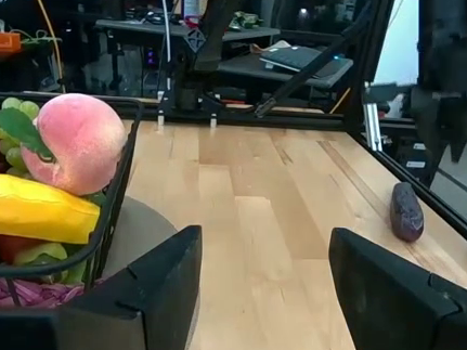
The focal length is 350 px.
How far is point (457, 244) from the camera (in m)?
0.43
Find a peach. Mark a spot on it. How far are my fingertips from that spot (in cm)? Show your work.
Where the fingertips would meet: pixel (268, 242), depth ≈ 11.0 cm
Peach: pixel (79, 126), depth ≈ 25.6 cm
Forward = object depth - fingertip depth = 25.6 - 11.0 = 14.6 cm
Right of the fingertips ≈ -12.4 cm
Down from the fingertips ≈ -5.9 cm
Total distance = √(forward² + right² + down²) = √(14.6² + (-12.4)² + (-5.9)²) = 20.0 cm
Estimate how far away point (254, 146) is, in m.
0.69
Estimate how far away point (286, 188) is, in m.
0.54
